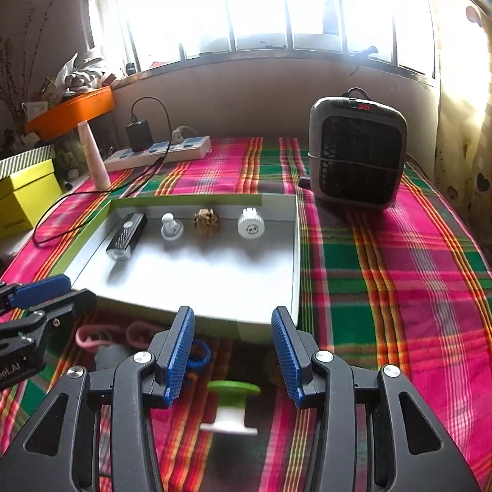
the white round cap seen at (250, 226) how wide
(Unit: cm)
2.6 cm

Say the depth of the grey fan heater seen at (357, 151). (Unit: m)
0.206 m

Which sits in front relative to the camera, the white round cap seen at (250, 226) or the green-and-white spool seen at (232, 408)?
the green-and-white spool

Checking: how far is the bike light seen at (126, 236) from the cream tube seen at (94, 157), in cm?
23.8 cm

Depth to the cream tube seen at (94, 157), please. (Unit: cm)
35.0 cm

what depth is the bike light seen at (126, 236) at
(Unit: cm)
23.7 cm

